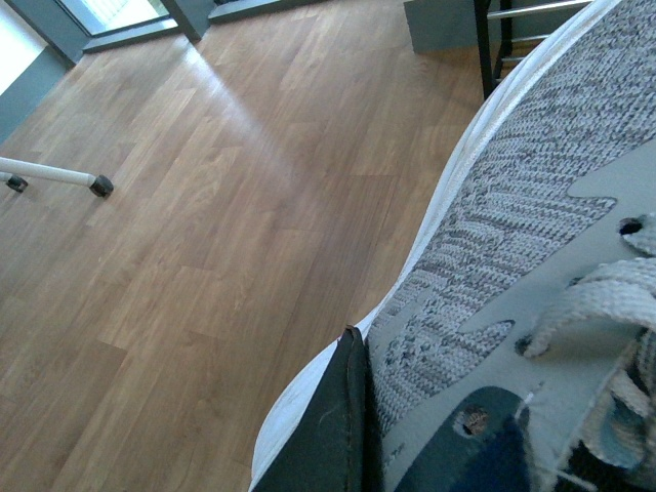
<question>At what distance from the camera does the spot at pixel <373, 198> appear in millimetres?</question>
<answer>775 mm</answer>
<question>whether the spot at pixel <340, 386> is farther from the viewer than the spot at pixel <35, 302>
Return a boolean.</question>
<answer>False</answer>
<question>how far apart the spot at pixel <340, 386> and the spot at pixel <648, 174>
Report lengths in millimetres.</question>
<answer>64 mm</answer>
